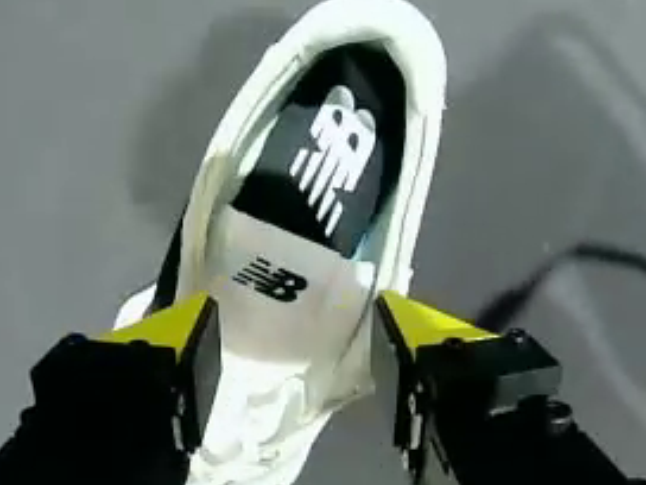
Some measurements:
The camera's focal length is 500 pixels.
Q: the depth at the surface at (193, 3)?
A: 23.7 centimeters
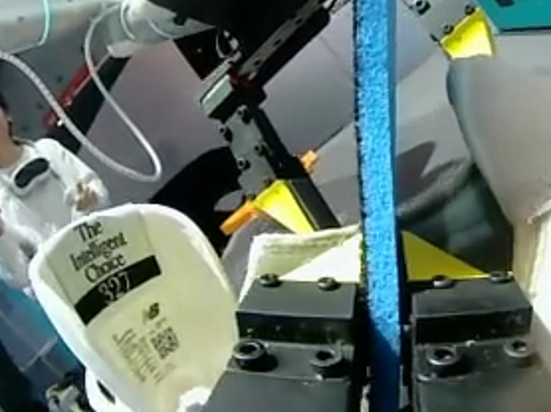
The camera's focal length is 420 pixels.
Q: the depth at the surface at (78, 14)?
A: 56.2 centimeters
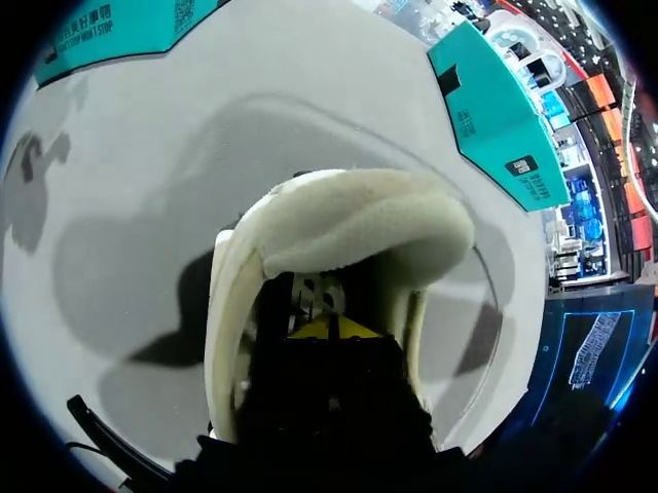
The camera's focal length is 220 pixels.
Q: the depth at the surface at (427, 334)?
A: 18.9 centimeters
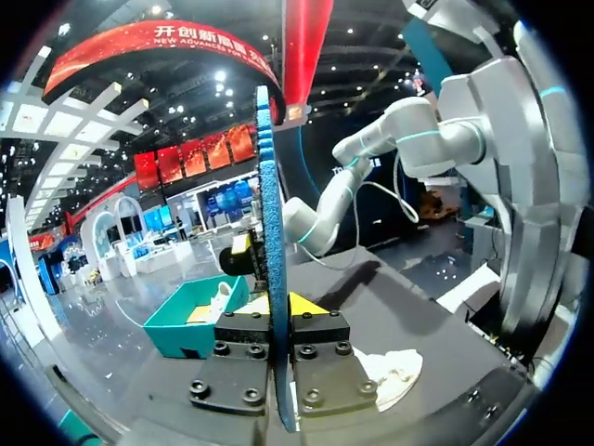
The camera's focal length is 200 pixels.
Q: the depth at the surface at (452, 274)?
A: 147.3 centimeters
